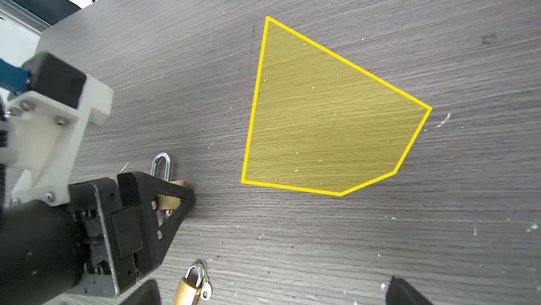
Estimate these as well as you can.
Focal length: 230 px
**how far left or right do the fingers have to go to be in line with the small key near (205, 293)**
5.9 cm to the left

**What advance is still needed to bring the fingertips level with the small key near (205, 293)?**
7.2 cm

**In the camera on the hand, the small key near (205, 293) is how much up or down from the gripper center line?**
10.5 cm down

